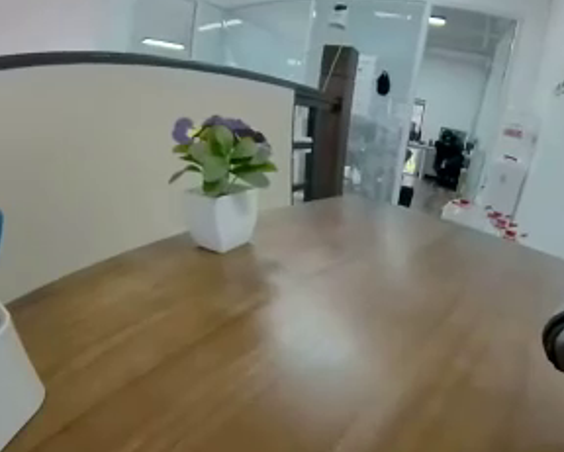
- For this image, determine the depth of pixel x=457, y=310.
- about 22.9 cm
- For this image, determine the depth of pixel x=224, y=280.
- about 30.6 cm
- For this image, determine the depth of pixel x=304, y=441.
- about 13.0 cm
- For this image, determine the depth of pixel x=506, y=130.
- about 188.8 cm
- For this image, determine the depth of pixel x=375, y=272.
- about 30.7 cm
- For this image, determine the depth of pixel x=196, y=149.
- about 32.0 cm
